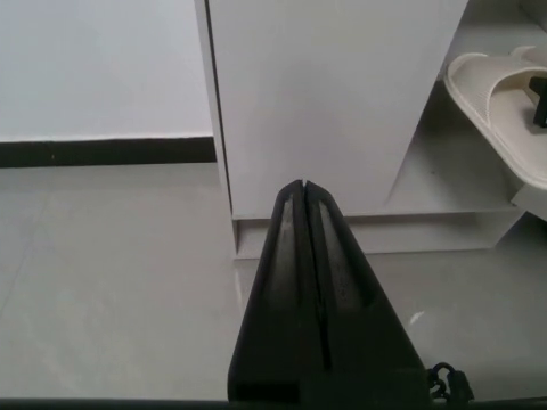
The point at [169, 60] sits 21.6 inches from the camera.
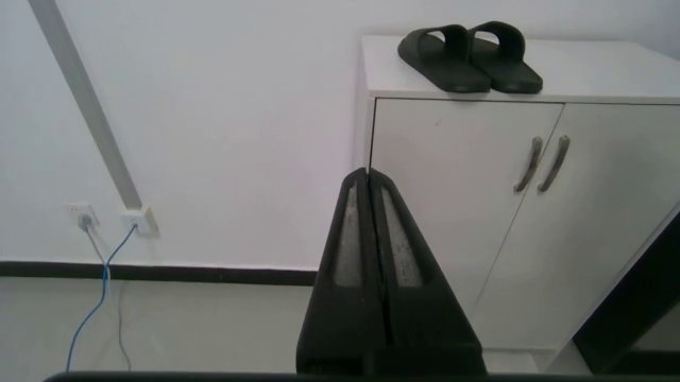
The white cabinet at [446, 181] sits 17.2 inches from the camera.
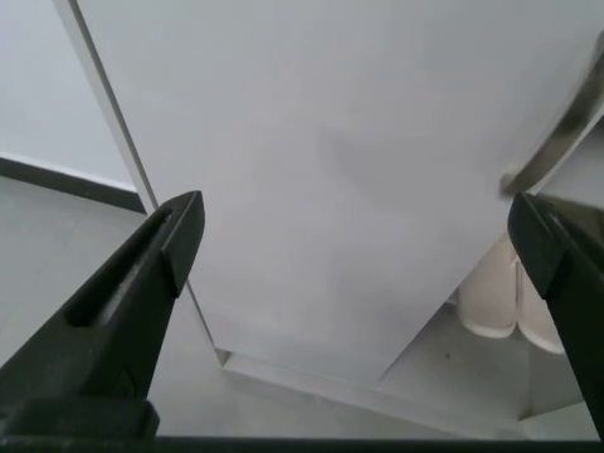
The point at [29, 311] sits 28.1 inches from the camera.
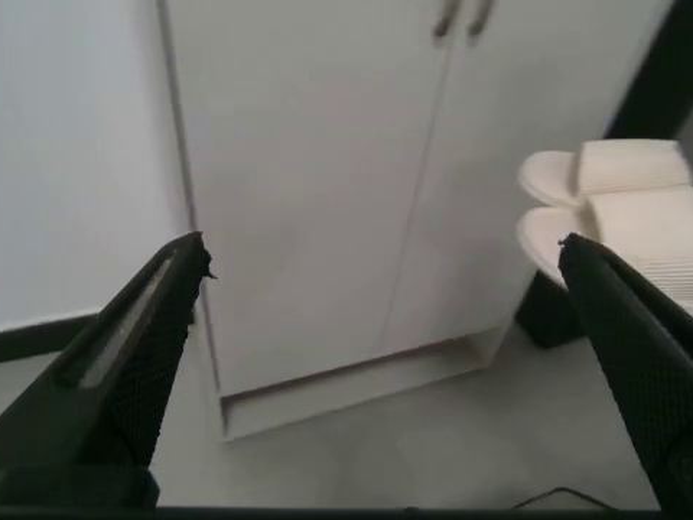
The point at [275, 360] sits 20.1 inches from the camera.
